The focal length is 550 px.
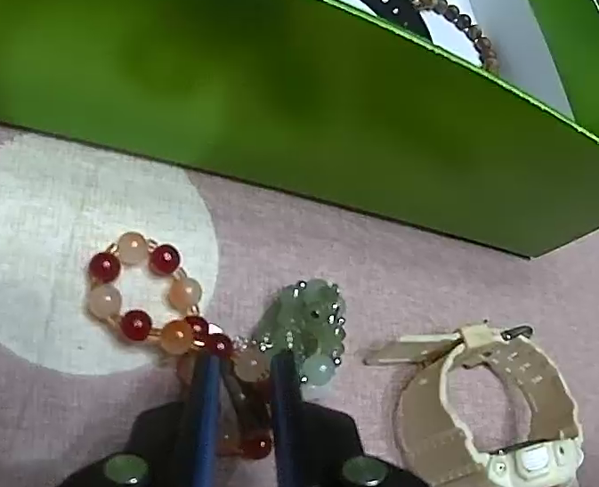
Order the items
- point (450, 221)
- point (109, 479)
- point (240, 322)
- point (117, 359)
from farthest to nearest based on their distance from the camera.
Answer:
point (450, 221) > point (240, 322) > point (117, 359) > point (109, 479)

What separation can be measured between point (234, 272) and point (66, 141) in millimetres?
60

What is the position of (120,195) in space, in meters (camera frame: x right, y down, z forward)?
(-0.049, -0.013, 0.143)

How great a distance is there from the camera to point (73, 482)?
7.4cm

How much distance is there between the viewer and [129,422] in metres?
0.12

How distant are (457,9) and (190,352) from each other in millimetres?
232

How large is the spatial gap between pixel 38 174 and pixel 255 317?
0.07 meters

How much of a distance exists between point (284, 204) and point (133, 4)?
87 millimetres

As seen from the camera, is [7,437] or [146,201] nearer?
[7,437]

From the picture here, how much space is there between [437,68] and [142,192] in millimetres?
85

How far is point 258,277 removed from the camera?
0.16m

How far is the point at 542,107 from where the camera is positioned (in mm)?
128

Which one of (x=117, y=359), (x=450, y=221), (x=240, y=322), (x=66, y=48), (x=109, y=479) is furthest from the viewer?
(x=450, y=221)

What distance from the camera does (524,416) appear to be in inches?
7.73

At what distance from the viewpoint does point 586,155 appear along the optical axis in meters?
0.15

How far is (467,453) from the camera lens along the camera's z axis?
13.8 cm

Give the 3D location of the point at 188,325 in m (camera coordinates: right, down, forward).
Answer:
(-0.027, 0.020, 0.133)

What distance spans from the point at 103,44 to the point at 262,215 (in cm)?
7.5

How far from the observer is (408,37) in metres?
0.11

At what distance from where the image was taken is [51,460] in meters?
0.11

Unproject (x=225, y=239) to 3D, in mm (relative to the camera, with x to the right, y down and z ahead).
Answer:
(-21, -1, 156)

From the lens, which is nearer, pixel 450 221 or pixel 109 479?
pixel 109 479
